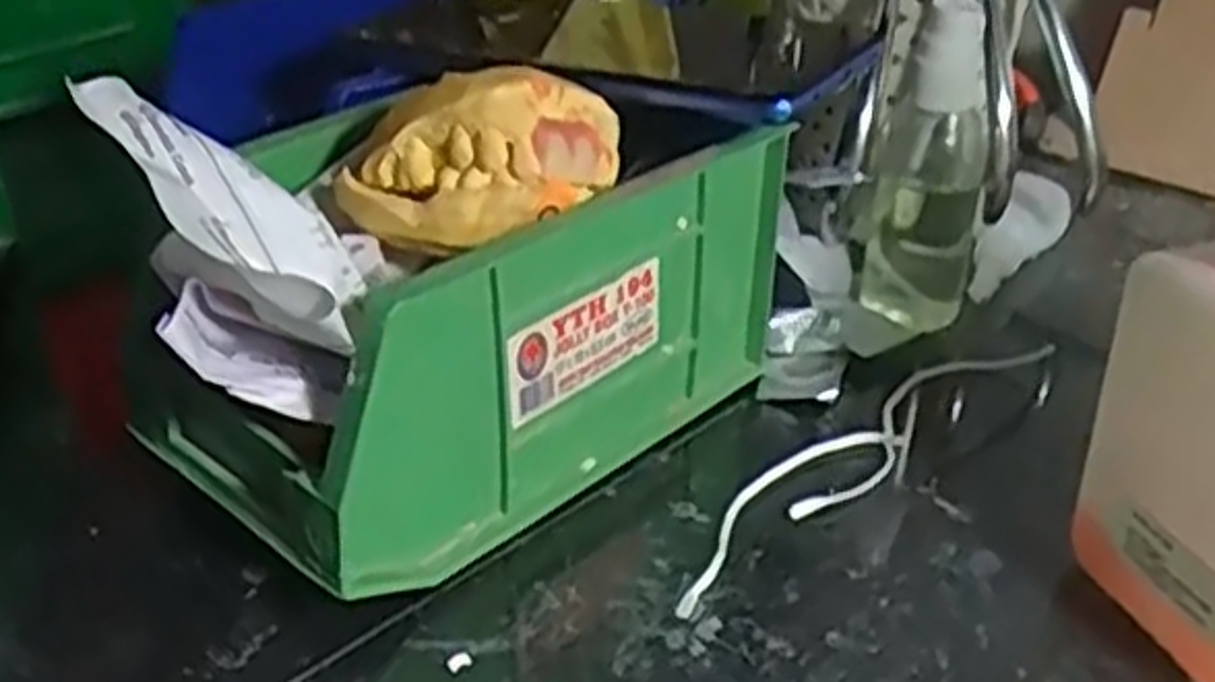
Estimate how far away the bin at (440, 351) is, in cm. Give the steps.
Edges: (131, 434), (773, 271)
Actual size ≈ 18.9 cm
Apparent size = √((773 − 131)² + (434 − 271)²) = 662 px
Focal length ≈ 1270 px
Depth = focal length × actual size ÷ apparent size = 1270 × 18.9 ÷ 662 = 36.3 cm
